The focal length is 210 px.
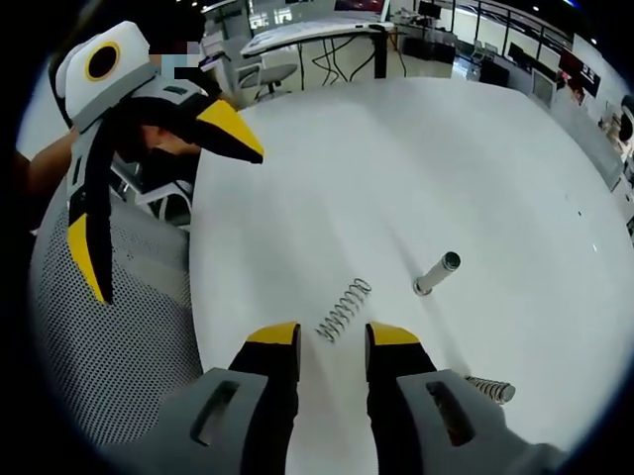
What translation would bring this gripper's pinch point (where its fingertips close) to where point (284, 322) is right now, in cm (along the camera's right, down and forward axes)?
(-3.6, 0.8, 2.7)

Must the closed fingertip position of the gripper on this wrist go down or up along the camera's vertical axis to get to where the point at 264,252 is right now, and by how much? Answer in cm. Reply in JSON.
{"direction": "up", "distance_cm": 4.4}

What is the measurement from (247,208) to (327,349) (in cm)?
16.2

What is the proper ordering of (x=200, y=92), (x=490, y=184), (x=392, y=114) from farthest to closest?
(x=392, y=114), (x=490, y=184), (x=200, y=92)

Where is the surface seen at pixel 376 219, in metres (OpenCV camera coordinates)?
(0.048, -0.013, 0.192)

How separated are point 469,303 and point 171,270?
0.285m

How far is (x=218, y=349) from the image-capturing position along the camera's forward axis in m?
0.142

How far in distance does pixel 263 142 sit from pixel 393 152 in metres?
0.185

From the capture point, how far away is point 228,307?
16.2 cm

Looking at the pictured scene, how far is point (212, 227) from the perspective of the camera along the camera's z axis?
210 millimetres

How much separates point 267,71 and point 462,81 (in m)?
1.855

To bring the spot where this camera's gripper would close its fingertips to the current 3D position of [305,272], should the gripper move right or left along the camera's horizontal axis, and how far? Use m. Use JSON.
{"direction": "left", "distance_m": 0.020}

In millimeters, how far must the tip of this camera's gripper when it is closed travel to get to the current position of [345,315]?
28

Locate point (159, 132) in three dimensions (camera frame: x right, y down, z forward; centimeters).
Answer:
(-14.1, -8.6, 12.2)

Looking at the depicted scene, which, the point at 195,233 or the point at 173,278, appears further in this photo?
the point at 195,233

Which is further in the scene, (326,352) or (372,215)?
(372,215)

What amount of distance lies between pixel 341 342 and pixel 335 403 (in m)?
0.050

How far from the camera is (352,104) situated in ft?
1.044

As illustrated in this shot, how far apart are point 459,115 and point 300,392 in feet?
1.530

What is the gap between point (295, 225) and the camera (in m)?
0.198

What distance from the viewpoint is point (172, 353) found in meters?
0.134

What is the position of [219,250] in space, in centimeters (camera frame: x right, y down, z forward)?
(-10.6, 1.8, 19.2)

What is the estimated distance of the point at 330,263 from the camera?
175mm

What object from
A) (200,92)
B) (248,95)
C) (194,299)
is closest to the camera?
(200,92)

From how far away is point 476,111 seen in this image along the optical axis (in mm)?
304

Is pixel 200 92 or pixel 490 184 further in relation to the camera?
pixel 490 184

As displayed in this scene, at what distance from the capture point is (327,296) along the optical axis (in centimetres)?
16.0
